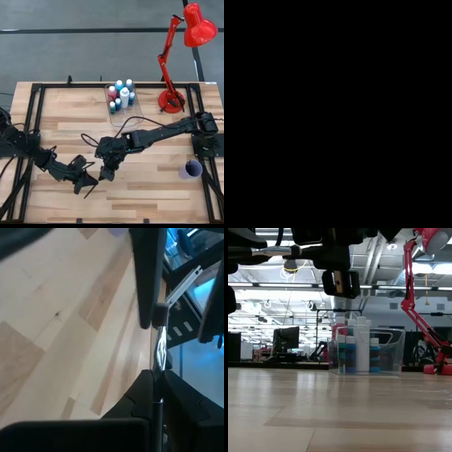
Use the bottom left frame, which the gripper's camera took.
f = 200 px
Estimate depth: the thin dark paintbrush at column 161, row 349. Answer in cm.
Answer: Looks like 10.6 centimeters.
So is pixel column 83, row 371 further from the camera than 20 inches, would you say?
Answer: no
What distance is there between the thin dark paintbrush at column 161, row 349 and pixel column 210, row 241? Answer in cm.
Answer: Roughly 369.8 centimeters in a straight line.
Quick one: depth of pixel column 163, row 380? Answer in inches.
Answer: Somewhere near 3.6 inches.
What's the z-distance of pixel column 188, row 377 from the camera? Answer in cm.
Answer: 238.8 centimeters.
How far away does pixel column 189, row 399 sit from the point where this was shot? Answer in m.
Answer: That's 0.069 meters.
